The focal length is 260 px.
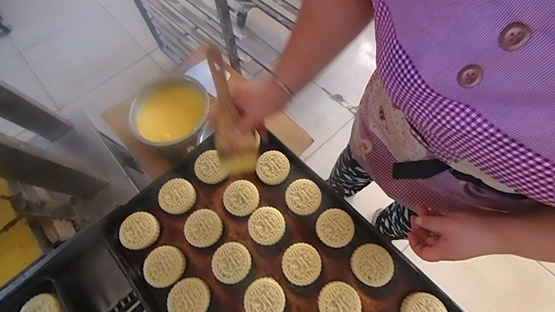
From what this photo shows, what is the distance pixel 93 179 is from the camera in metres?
0.556

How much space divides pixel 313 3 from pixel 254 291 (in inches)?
19.40

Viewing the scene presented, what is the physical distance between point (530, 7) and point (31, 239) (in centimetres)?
77.2

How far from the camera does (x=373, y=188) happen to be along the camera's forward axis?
116.2 centimetres

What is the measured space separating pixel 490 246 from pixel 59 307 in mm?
717

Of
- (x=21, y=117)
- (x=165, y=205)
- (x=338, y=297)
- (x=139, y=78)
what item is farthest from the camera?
(x=139, y=78)

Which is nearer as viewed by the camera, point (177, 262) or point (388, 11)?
point (388, 11)

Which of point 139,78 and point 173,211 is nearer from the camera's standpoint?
point 173,211

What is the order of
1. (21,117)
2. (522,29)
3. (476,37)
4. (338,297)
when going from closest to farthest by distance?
(522,29)
(476,37)
(338,297)
(21,117)

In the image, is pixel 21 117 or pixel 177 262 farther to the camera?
pixel 21 117

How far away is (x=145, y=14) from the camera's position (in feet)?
4.513

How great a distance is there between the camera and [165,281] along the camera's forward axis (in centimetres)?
47.2

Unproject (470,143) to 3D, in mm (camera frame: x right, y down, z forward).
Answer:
(171, -11, 227)

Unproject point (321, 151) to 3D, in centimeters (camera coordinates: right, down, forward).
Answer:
(22.9, -2.2, 133.8)

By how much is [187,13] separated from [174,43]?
506 millimetres

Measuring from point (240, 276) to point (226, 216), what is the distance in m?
0.120

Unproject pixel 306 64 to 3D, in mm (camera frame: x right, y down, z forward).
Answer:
(49, -156, 435)

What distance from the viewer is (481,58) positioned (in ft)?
0.588

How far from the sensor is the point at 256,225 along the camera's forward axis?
0.501 meters

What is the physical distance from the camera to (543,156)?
7.21 inches

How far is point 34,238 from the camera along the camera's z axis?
1.666ft

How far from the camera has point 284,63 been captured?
430mm

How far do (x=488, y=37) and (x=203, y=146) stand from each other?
0.505 metres
